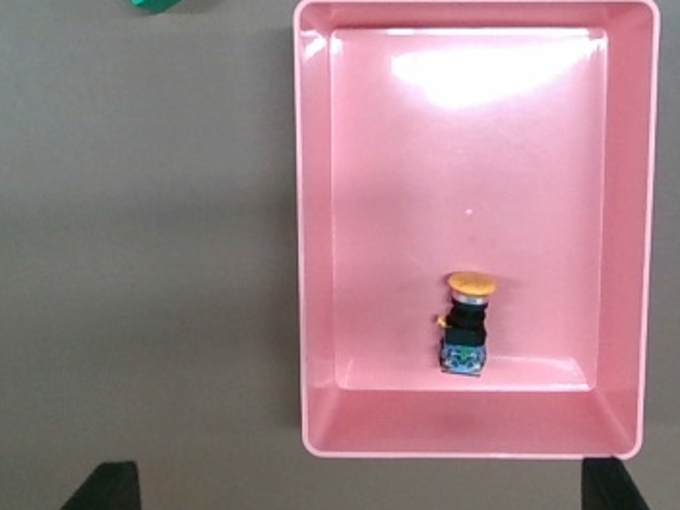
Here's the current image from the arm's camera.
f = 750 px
At what distance from the camera does the bin at (624, 212) appear?
0.531 m.
Estimate how far the bin at (624, 212) lies from the point at (254, 49) in the physical scene.
0.311 m.
is the camera less than 1.3 m away from the point at (231, 74)
Answer yes or no.
Yes.
What is the distance between the point at (272, 264) and the point at (229, 76), measured point to point?
0.156 m.
How far away from the viewer does the point at (272, 264) sit?
0.627 m.
What's the distance from my viewpoint to the point at (229, 76)?
0.599 m.
